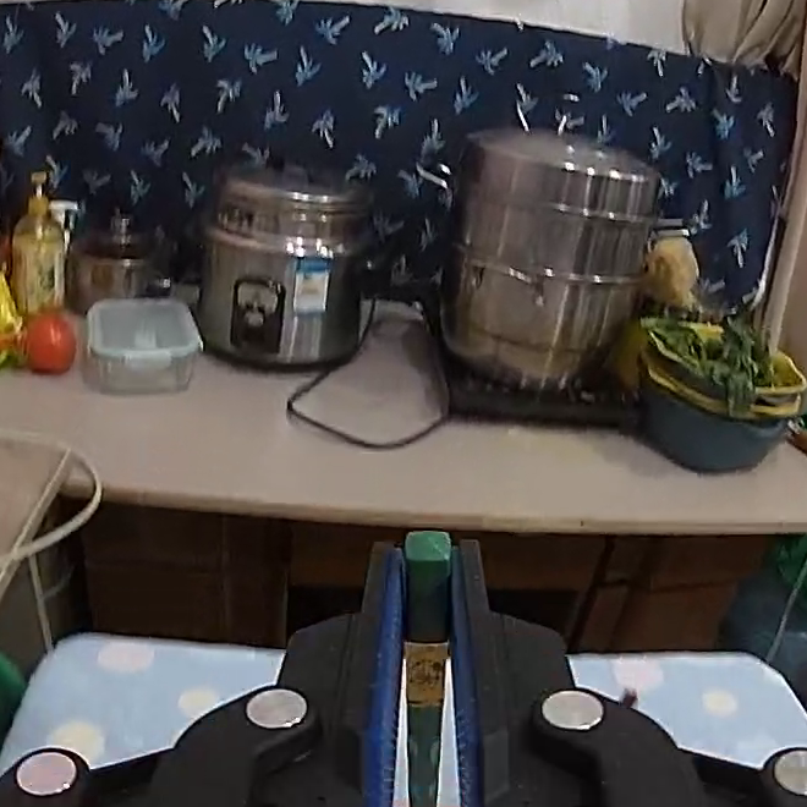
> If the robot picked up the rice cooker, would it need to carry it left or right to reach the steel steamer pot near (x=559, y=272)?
right
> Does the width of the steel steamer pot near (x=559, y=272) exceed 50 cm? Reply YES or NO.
NO
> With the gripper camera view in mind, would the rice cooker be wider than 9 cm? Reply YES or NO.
YES
